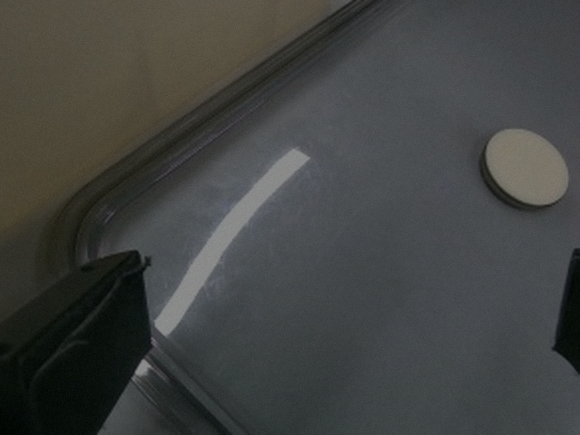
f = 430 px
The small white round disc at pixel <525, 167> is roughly 3.5 cm across.
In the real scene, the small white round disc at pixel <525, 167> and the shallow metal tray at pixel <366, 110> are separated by 6.7 cm, point to point.
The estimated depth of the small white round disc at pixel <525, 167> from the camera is 17.0 cm.
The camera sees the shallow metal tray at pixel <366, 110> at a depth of 17.2 cm.
